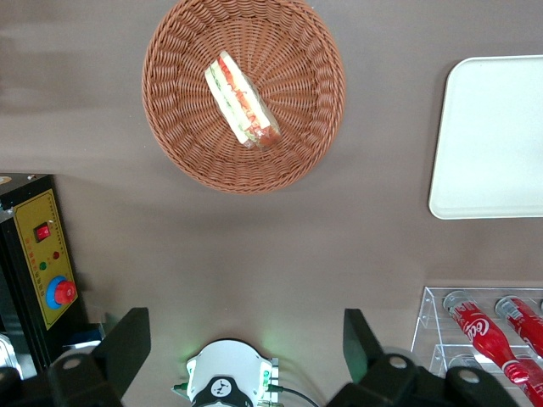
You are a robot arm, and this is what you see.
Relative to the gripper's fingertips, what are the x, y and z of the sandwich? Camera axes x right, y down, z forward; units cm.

(-3.1, -19.2, 27.0)

